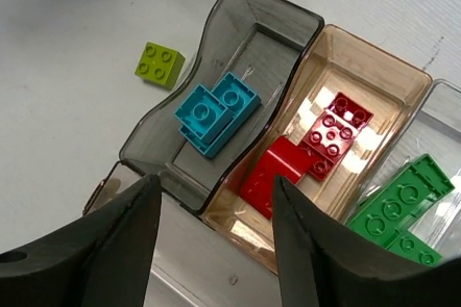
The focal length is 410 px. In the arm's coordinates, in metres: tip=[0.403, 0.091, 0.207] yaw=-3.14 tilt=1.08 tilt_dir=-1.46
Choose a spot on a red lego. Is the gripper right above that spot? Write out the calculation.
Red lego: at (285, 159)
Where the gripper would land: (274, 203)
Offset right in the image: about 0.012 m
Offset up in the image: about 0.030 m
Image right, in the arm's axes = (cos(yaw), sin(yaw)) = (cos(-3.14), sin(-3.14)) = (-1.000, -0.002)
Image up, in the arm's axes = (-sin(yaw), cos(yaw)) = (0.002, -1.000)
Move = offset right * image right + offset up * image up = 0.012 * (-1.000, -0.002) + 0.030 * (0.002, -1.000) = (-0.012, -0.030) m
New position = tip + move = (0.403, 0.091) + (-0.012, -0.030) = (0.391, 0.061) m
Length of the move = sqrt((-0.012)^2 + (-0.030)^2) = 0.032 m
Lined up (within 0.02 m)? 0.032 >= 0.02, so no
